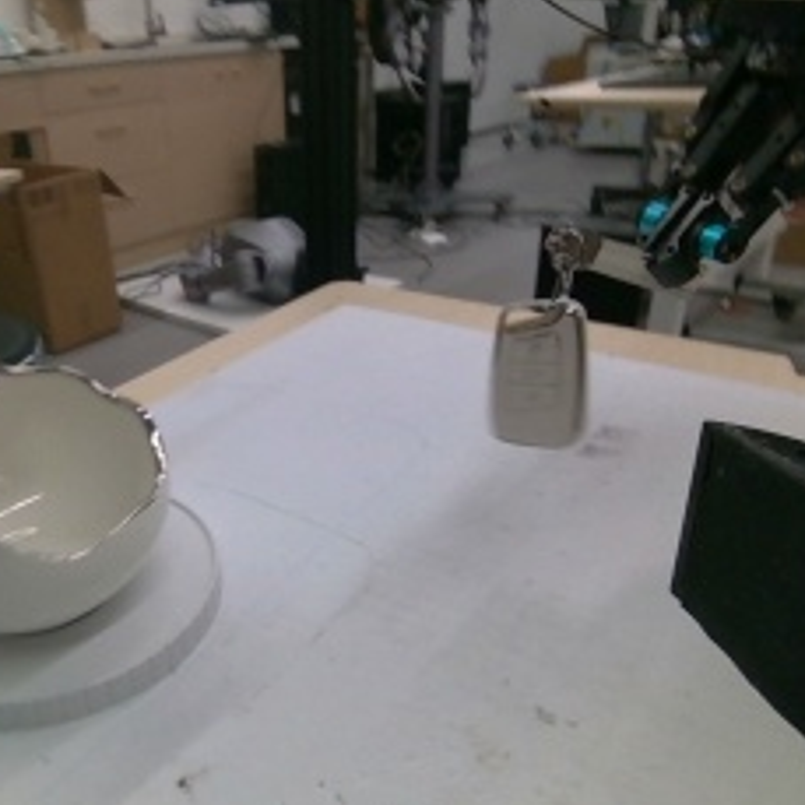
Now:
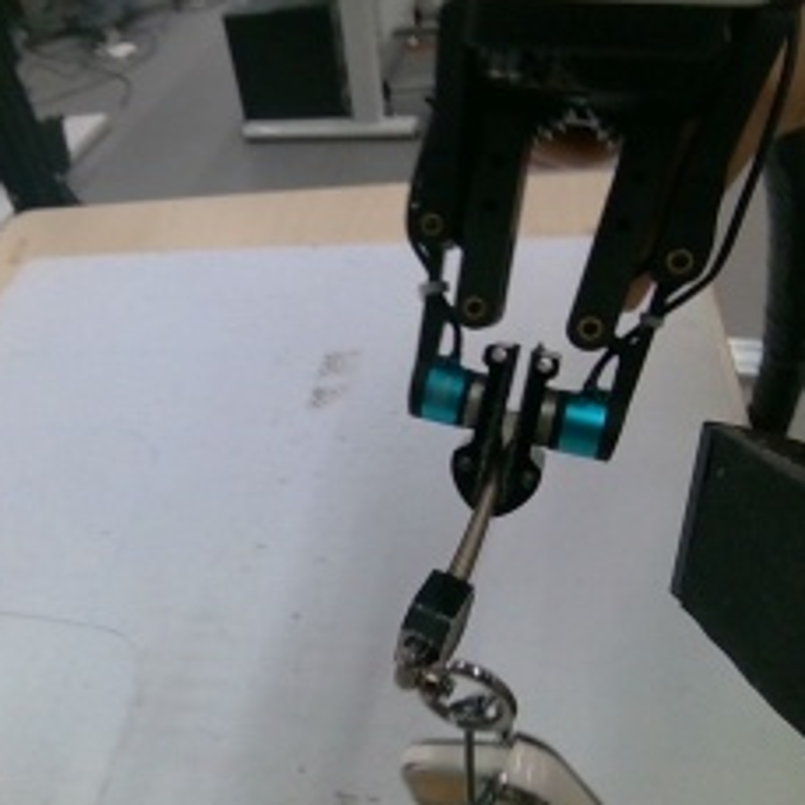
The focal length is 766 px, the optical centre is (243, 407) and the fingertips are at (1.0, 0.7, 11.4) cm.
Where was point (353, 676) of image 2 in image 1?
[570, 635]
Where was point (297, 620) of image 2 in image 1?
[529, 584]
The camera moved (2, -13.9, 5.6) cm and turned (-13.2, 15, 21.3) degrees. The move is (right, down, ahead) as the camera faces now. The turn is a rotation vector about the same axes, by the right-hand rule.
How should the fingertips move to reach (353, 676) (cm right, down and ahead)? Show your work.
Match in image 1: (570, 635)
Lens distortion: small
With the camera's turn undone = (570, 635) rotated by (13.2, -15, -21.3) degrees = (373, 360)
Shift in y = 360 − 676 = -316 px
Pixels from centre = 360 − 407 = -47 px
Depth = (focal length × move down − pixels from centre × move ahead) / shift = (766 × (-13.9) − (-47) × 5.6) / (-316) = (-10647.4 − (-263.2)) / (-316) = -10384.2 / (-316) = 32.9 cm
Right of the camera = (x − centre x) × depth / focal length = (353 − 243) × 32.9 / 766 = 4.7 cm
Down from the camera = (y − centre y) × depth / focal length = (676 − 407) × 32.9 / 766 = 11.6 cm
From the fingertips = (right, down, depth) − fingertips = (4.7, 11.6, 32.9) − (1.0, 0.7, 11.4) = (3.7, 10.9, 21.5) cm
Would closing now pinch that exact spot? no
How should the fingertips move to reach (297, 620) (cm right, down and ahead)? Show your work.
Match in image 1: (529, 584)
Lens distortion: small
With the camera's turn undone = (529, 584) rotated by (13.2, -15, -21.3) degrees = (327, 331)
Shift in y = 331 − 620 = -289 px
Pixels from centre = 331 − 407 = -76 px
Depth = (focal length × move down − pixels from centre × move ahead) / shift = (766 × (-13.9) − (-76) × 5.6) / (-289) = (-10647.4 − (-425.6)) / (-289) = -10221.8 / (-289) = 35.4 cm
Right of the camera = (x − centre x) × depth / focal length = (297 − 243) × 35.4 / 766 = 2.5 cm
Down from the camera = (y − centre y) × depth / focal length = (620 − 407) × 35.4 / 766 = 9.8 cm
From the fingertips = (right, down, depth) − fingertips = (2.5, 9.8, 35.4) − (1.0, 0.7, 11.4) = (1.5, 9.1, 24.0) cm
Would closing now pinch that exact spot? no
